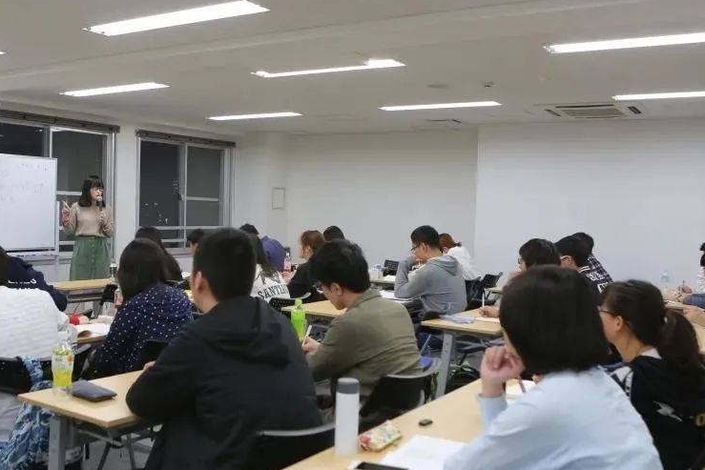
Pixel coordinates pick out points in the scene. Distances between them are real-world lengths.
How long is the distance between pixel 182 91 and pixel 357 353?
17.0 feet

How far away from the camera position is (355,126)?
394 inches

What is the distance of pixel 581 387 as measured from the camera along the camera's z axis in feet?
4.94

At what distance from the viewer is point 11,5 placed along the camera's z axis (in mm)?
4188

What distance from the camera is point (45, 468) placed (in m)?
2.68

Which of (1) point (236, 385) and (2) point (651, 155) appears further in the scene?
(2) point (651, 155)

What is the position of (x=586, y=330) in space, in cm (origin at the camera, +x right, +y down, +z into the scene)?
(49, 20, 154)

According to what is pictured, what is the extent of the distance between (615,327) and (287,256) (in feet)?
21.0

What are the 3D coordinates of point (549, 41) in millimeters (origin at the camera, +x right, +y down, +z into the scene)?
(1319, -1301, 4954)

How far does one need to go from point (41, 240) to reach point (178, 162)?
3.05 meters

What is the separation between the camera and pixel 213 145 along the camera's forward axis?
426 inches

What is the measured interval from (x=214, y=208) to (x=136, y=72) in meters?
5.15

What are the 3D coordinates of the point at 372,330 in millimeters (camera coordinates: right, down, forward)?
(78, 383, 2850)

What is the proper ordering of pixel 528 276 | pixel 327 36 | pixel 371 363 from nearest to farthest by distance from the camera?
1. pixel 528 276
2. pixel 371 363
3. pixel 327 36

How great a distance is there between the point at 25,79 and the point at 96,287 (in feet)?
7.09

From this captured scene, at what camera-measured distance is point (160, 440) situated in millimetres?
2078

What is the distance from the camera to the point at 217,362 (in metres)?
1.98

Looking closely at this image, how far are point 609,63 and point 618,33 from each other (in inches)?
35.7

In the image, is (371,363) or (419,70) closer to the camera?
(371,363)

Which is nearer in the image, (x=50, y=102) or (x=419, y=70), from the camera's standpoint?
(x=419, y=70)

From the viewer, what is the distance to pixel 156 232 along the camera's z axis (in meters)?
5.58

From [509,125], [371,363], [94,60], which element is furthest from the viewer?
[509,125]

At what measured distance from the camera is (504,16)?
13.9ft
